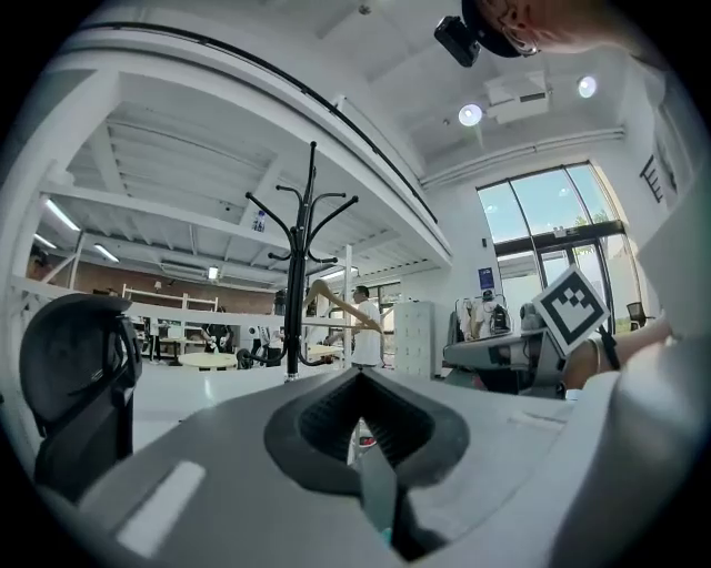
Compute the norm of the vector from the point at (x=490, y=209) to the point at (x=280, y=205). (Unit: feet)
14.6 ft
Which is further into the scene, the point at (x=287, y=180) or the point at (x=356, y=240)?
the point at (x=356, y=240)
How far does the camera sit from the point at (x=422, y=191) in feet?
13.1 ft
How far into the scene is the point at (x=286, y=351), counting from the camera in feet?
1.4 ft
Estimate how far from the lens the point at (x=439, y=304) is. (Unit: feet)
11.9 ft
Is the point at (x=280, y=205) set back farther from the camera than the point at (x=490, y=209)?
no
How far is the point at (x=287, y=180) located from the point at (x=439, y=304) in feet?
12.2 ft
